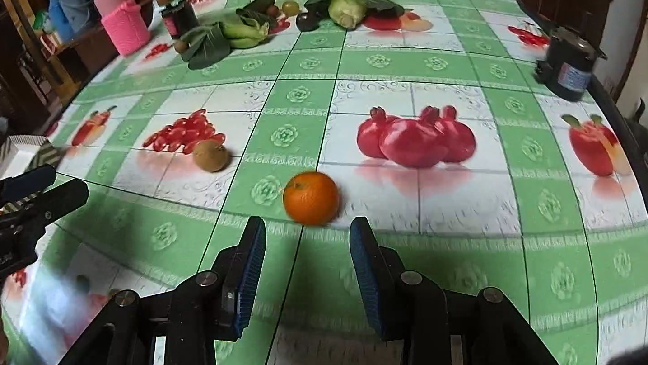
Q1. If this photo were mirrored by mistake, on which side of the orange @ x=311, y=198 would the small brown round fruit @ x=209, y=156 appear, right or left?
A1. Right.

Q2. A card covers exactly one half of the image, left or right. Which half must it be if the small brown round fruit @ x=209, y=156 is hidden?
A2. Left.

